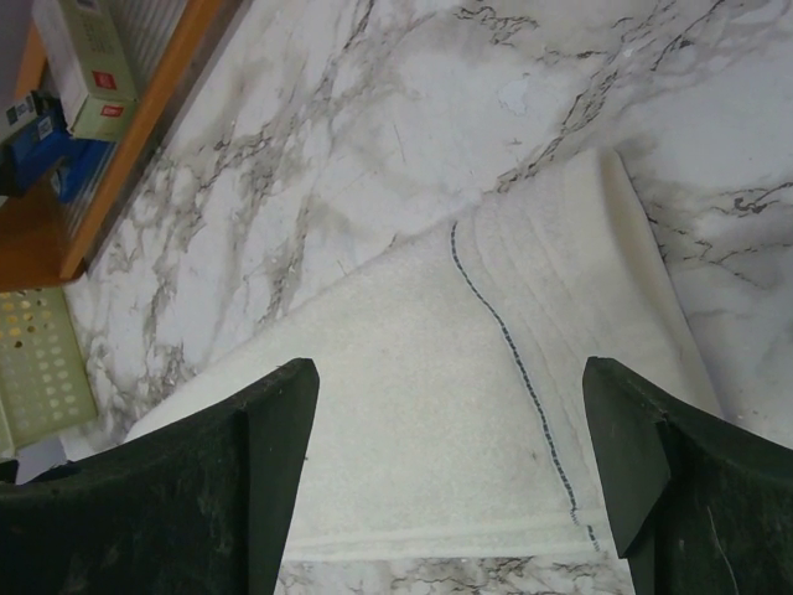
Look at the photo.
[INFO] fingertip distance (the white towel @ (447, 340)): 4.4 inches.
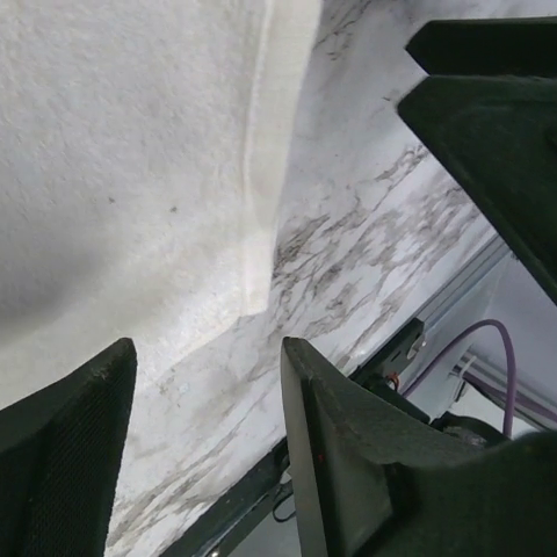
[INFO] fingertip distance (the white towel @ (11, 156)): 3.0 inches.
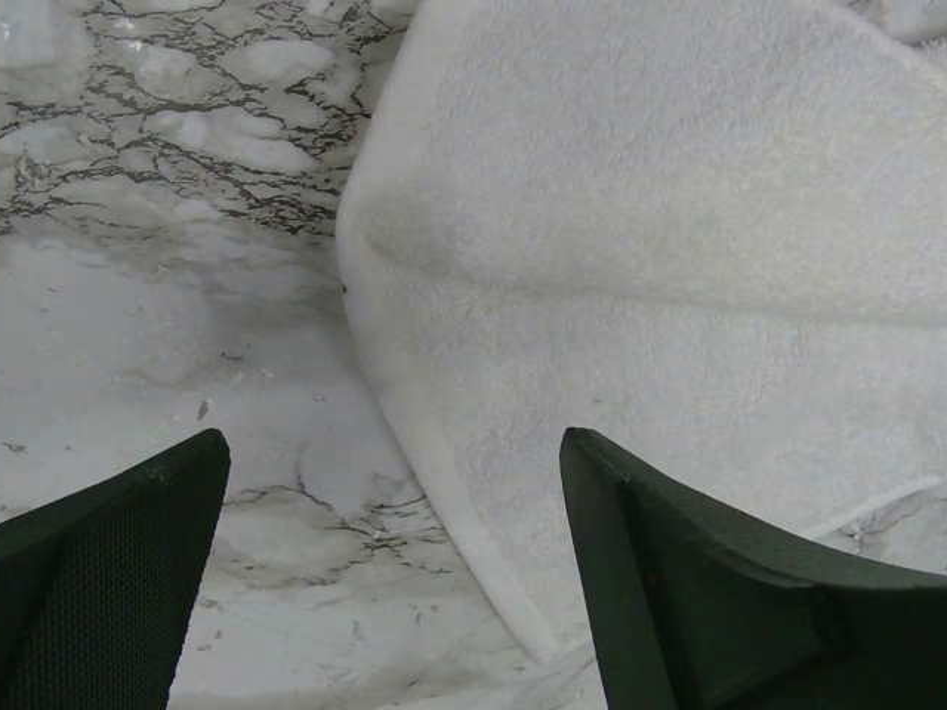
[INFO] fingertip distance (the towel @ (691, 228)): 4.5 inches.
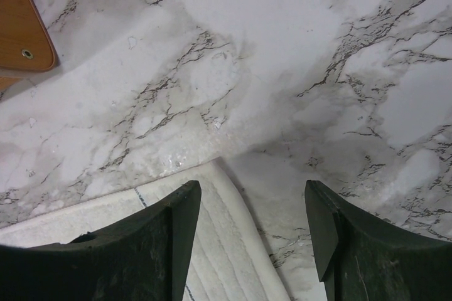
[INFO] fingertip distance (the white towel @ (233, 275)): 3.4 inches.
